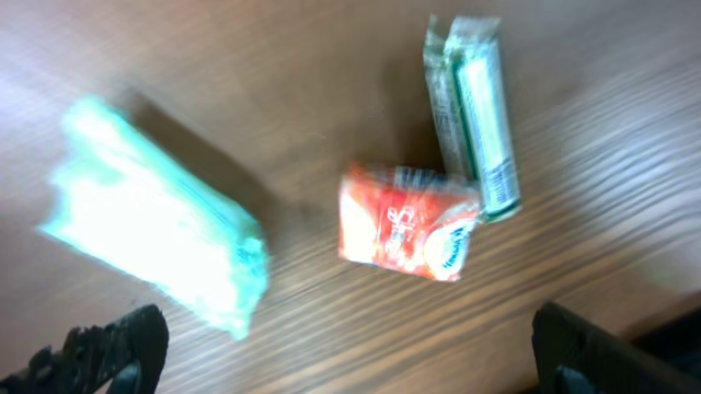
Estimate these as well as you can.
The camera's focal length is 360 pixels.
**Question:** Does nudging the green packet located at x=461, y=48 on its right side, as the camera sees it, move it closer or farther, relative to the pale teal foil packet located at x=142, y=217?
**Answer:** closer

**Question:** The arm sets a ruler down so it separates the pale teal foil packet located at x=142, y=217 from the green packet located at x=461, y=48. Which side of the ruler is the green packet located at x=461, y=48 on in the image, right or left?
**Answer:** right

